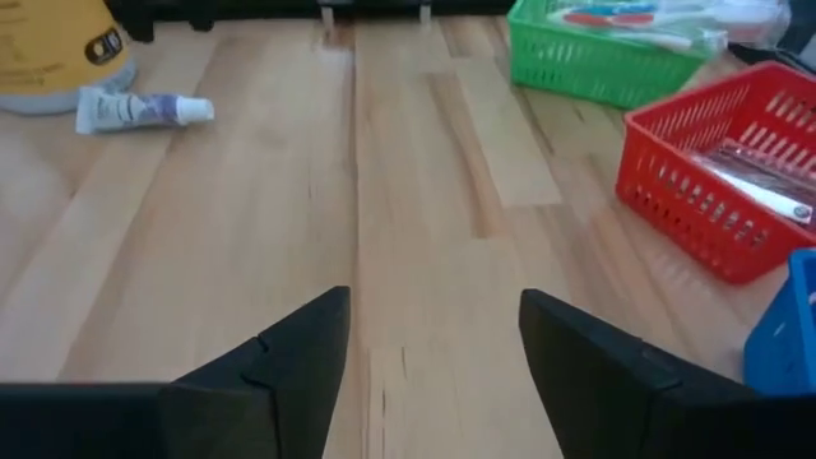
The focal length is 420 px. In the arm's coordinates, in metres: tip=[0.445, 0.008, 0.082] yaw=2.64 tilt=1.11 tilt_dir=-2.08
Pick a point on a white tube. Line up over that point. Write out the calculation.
White tube: at (111, 112)
Spot straight below the gripper: (426, 423)
Gap right in the picture ≈ -0.226 m
Gap up in the picture ≈ 0.208 m
Picture right, in the arm's axes = (cos(yaw), sin(yaw)) = (cos(2.64), sin(2.64)) = (-0.877, 0.481)
Picture up, in the arm's axes = (-sin(yaw), cos(yaw)) = (-0.481, -0.877)
Move = gap right · picture right + gap up · picture up = -0.226 · (-0.877, 0.481) + 0.208 · (-0.481, -0.877) = (0.098, -0.291) m
New position = tip + move = (0.445, 0.008) + (0.098, -0.291) = (0.543, -0.283) m
Distance to move = √(0.098² + (-0.291)²) = 0.307 m
Lined up before moving (within 0.02 m)? 0.307 ≥ 0.02, so no
